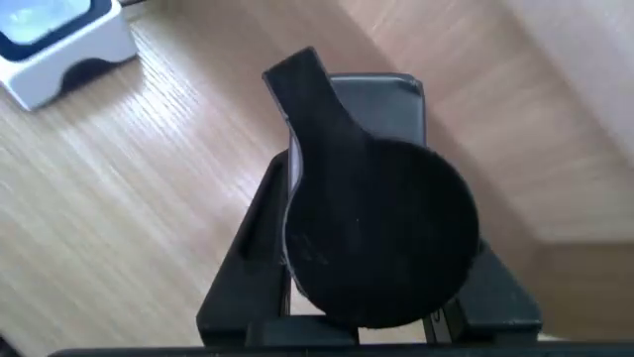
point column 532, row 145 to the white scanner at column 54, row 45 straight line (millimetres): 477
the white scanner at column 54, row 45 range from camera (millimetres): 244
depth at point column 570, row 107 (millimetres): 326
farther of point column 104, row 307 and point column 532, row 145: point column 532, row 145
